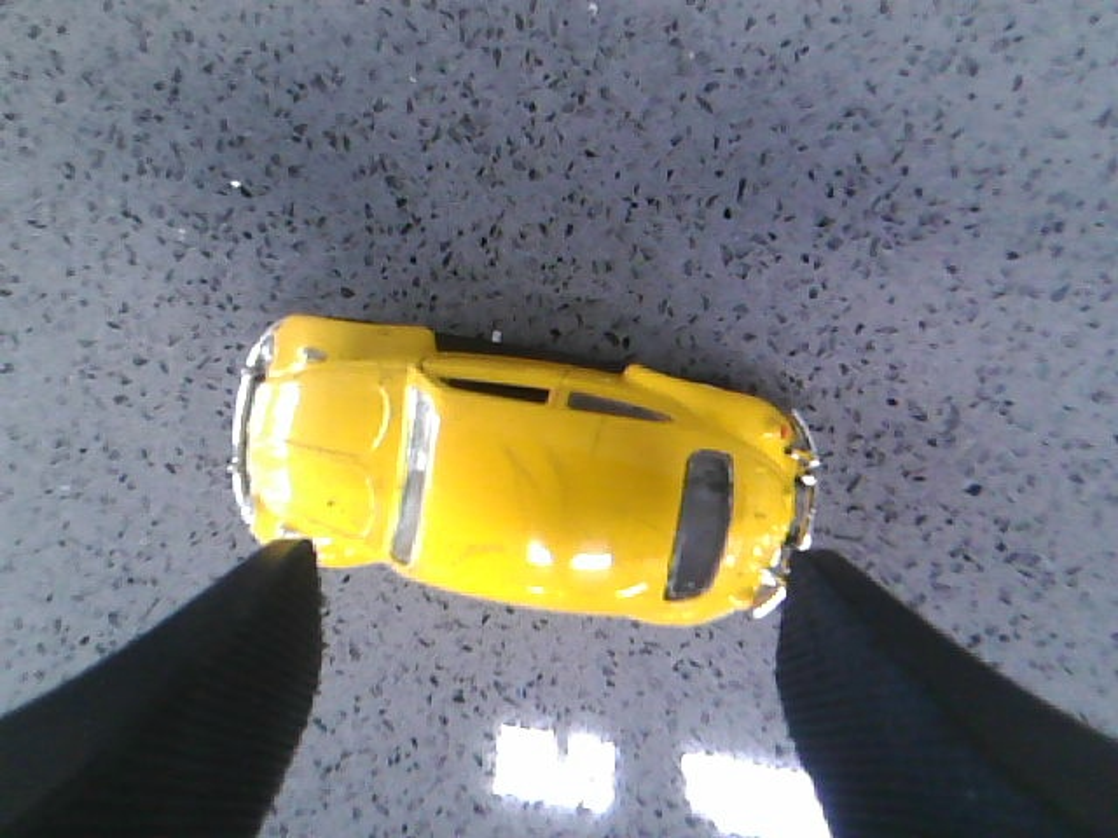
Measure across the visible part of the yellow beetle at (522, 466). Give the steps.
Actual size ≈ 4.4 cm
Opposite edges: (499, 601), (541, 360)
Size in pixels = √((541 − 499)² + (601 − 360)²) = 245 px
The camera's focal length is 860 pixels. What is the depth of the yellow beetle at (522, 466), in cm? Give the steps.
Depth = focal length × actual size / size in pixels = 860 × 4.4 / 245 = 15.4 cm
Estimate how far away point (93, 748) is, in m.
0.07
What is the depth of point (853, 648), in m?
0.10
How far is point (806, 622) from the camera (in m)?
0.11
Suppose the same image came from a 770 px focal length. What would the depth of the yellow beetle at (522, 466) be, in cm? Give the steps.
Depth = focal length × actual size / size in pixels = 770 × 4.4 / 245 = 13.8 cm
